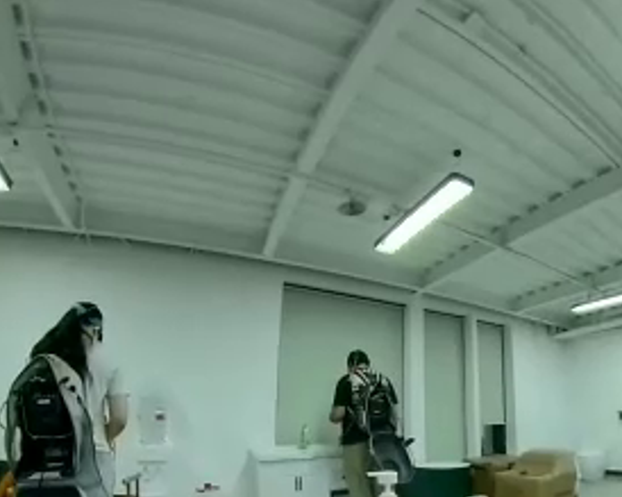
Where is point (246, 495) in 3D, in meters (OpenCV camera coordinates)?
(-0.802, 2.228, 2.888)

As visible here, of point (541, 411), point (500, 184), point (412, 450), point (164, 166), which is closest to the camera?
point (500, 184)

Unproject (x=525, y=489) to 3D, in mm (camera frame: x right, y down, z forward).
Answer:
(1911, 2246, 2259)

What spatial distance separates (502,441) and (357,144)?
4549mm

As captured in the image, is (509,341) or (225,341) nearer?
(225,341)

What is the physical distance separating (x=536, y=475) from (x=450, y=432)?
5.013ft

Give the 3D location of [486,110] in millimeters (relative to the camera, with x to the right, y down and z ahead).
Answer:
(973, -908, 1978)

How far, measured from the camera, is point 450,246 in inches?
140.95

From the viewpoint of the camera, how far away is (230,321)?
3639 millimetres

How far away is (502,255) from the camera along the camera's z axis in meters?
3.489

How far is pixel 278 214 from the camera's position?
3078 millimetres

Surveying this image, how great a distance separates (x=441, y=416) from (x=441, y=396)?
0.927 feet

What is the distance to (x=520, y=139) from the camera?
2084mm

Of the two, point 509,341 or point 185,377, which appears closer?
point 185,377

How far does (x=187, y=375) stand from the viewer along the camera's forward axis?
10.770ft

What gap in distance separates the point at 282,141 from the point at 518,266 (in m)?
2.941

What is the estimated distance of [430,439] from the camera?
145.98 inches

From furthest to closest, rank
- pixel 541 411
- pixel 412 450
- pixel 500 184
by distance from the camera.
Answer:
pixel 541 411
pixel 412 450
pixel 500 184

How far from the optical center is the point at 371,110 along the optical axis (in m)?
2.205

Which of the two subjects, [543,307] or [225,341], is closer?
[225,341]

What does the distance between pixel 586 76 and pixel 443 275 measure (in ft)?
8.765

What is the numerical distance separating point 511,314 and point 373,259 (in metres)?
2.405

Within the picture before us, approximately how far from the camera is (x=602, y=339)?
13.609 feet
